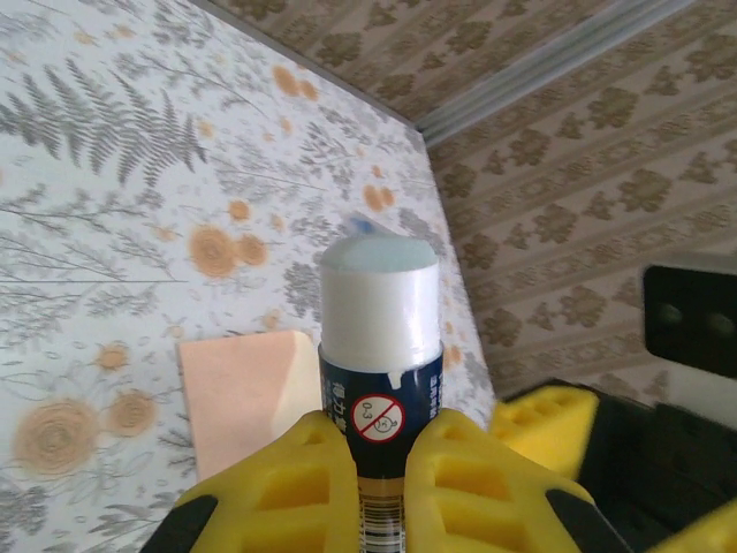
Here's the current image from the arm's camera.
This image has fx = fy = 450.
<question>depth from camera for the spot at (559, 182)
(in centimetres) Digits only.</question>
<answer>73.6</answer>
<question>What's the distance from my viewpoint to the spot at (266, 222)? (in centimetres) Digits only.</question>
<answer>43.7</answer>
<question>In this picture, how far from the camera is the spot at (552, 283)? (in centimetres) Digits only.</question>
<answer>73.4</answer>
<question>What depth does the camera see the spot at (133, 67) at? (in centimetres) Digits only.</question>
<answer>36.9</answer>
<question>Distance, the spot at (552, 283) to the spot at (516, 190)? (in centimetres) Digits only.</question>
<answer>17.3</answer>
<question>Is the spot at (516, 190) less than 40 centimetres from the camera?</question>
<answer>no</answer>
